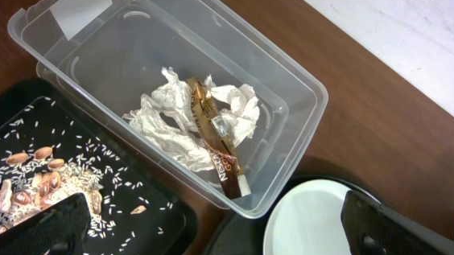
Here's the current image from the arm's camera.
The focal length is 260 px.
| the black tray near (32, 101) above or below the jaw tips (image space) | above |
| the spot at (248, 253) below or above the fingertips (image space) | below |
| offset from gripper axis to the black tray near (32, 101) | 23.4 cm to the left, 5.8 cm down |
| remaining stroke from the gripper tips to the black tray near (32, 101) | 23.0 cm |
